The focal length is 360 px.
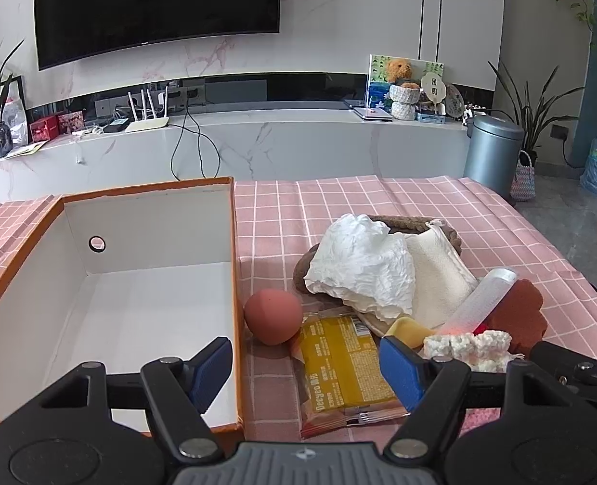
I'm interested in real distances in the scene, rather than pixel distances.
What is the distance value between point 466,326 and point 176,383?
0.270 m

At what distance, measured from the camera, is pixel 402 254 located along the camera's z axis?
14.00 inches

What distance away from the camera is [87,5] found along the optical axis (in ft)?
3.748

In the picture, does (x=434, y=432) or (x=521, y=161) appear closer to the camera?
(x=434, y=432)

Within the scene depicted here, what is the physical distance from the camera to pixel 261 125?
143.0 cm

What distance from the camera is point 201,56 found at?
4.782 ft

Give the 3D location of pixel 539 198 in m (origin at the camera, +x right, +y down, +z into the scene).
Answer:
(1.291, -0.248, 1.603)

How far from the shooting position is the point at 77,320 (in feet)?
1.116

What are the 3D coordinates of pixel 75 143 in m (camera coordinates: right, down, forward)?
(-1.005, -0.457, 1.356)

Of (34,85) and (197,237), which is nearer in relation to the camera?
(197,237)

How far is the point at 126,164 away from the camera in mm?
1445

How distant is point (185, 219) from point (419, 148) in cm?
138.0

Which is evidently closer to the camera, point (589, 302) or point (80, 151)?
point (589, 302)

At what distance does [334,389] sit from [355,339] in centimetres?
5.8

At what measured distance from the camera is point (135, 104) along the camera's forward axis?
149.7 centimetres

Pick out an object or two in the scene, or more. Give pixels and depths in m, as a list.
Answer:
- open orange box (234,274): 0.236 m
- yellow snack packet (344,364): 0.283 m
- pink ball (273,316): 0.299 m

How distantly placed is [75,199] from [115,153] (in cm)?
124.1

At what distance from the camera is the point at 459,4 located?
4.466ft
